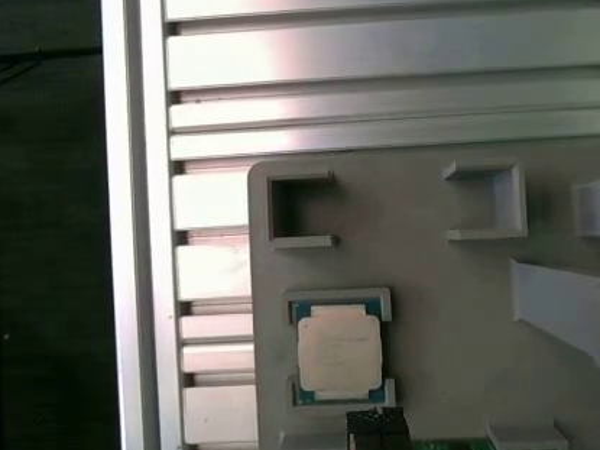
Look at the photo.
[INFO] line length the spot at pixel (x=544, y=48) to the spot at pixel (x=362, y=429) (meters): 0.250
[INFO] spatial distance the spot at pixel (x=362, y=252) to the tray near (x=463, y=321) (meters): 0.066
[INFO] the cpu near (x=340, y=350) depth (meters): 0.298
